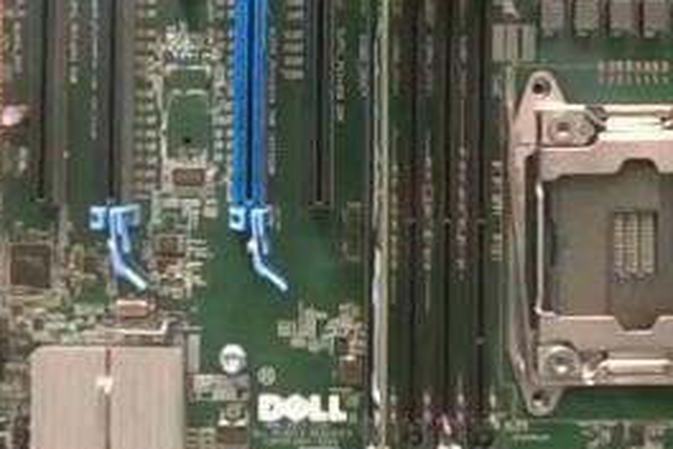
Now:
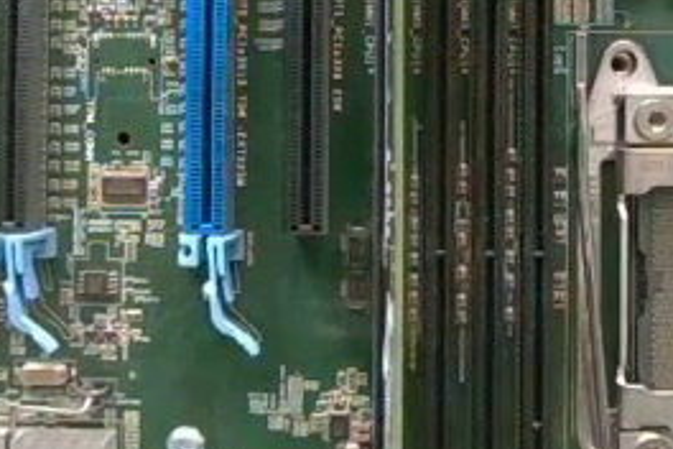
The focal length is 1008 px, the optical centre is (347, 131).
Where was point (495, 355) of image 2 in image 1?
[451, 293]
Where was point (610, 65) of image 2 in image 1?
[532, 89]
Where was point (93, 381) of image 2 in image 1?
[166, 313]
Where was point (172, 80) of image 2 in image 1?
[222, 99]
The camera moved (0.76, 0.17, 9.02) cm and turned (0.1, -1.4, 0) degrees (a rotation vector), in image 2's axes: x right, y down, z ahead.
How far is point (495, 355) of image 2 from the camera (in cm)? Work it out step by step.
Same point in image 1: (451, 293)
Lens distortion: small
With the camera's turn undone = (451, 293) rotated by (-0.1, 1.4, 0) degrees = (476, 295)
Parallax in y = 295 − 355 = -60 px
Pixels from centre = 295 − 131 = 164 px
Depth = (focal length × move down − pixels from centre × move ahead) ÷ parallax = (1008 × 0.17 − 164 × 9.02) ÷ (-60) = (171.36 − 1479.28) ÷ (-60) = -1307.92 ÷ (-60) = 21.8 cm
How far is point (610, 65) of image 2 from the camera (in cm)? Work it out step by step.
Same point in image 1: (532, 89)
Lens distortion: small
With the camera's turn undone = (532, 89) rotated by (-0.1, 1.4, 0) degrees = (558, 91)
Parallax in x = 558 − 610 = -52 px
Pixels from centre = 558 − 347 = 211 px
Depth = (focal length × move right − pixels from centre × move ahead) ÷ parallax = (1008 × 0.76 − 211 × 9.02) ÷ (-52) = (766.08 − 1903.22) ÷ (-52) = -1137.14 ÷ (-52) = 21.9 cm
